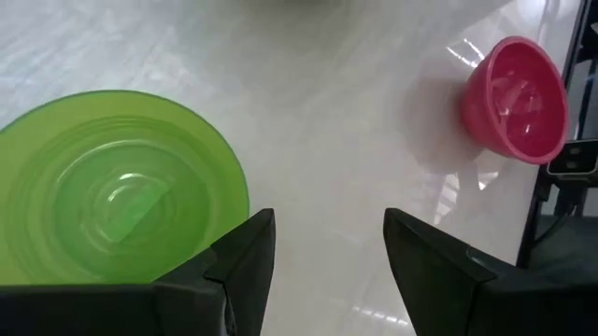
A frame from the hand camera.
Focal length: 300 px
Which horizontal and vertical shift centers the end effector on the magenta bowl at [516, 98] in centimeters?
Right: 20cm; up: 2cm
How far does the arm still need to advance before the fingertips are even with the magenta bowl at [516, 98] in centimeters?
About 21cm
